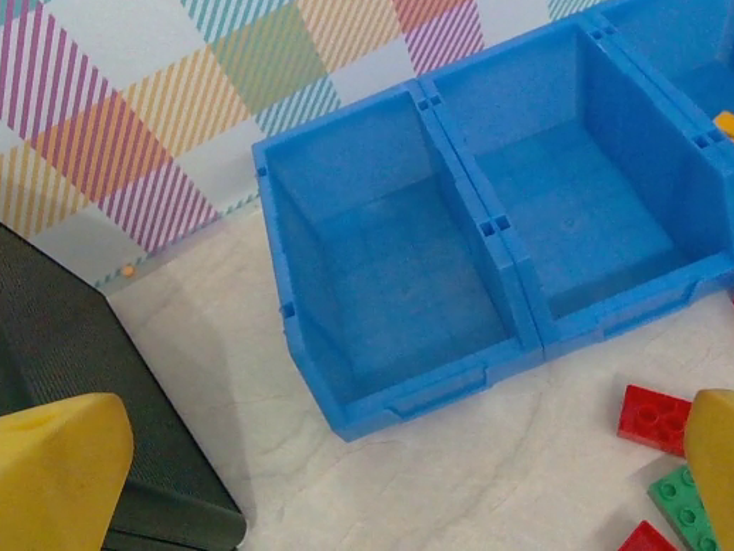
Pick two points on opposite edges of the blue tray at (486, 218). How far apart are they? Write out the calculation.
Actual size ~ 25.1 cm
Edges: (516, 38), (633, 327)
Size in pixels = sqrt((633 - 516)**2 + (327 - 38)**2) = 312 px
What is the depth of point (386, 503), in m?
0.39
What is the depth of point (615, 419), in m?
0.38
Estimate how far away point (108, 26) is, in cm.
44.1
